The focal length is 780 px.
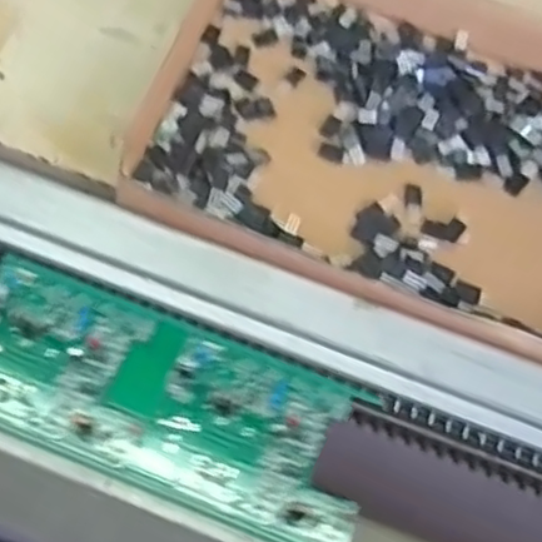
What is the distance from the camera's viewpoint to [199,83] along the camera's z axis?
0.50 m

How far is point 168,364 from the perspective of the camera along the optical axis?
0.41 meters

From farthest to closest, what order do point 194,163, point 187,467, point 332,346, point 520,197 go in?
point 520,197 > point 194,163 > point 332,346 > point 187,467

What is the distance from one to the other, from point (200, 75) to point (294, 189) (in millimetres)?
99

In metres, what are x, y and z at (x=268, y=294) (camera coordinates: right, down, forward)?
(-0.002, 0.014, 0.430)

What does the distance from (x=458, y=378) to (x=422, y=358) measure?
22 mm

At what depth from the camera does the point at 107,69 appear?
51.4cm

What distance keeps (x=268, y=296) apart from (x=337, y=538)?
0.13 metres

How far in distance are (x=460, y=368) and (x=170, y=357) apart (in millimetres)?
153

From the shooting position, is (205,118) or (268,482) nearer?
(268,482)

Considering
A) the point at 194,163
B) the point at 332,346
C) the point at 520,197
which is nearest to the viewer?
the point at 332,346

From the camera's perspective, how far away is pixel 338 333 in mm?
428

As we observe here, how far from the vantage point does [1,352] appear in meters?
0.39

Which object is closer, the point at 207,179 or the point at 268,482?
the point at 268,482

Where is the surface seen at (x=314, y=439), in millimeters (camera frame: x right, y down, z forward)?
(22, 87, 401)

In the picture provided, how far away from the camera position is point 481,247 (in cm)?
49.4

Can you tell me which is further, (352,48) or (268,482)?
(352,48)

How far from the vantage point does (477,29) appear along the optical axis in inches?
22.29

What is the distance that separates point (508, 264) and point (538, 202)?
0.180 ft

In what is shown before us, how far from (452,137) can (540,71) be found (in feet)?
0.31

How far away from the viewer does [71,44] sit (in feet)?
1.70

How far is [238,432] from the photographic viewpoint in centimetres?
39.5

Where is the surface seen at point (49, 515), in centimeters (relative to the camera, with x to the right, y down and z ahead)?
(-10.3, 11.4, 34.5)
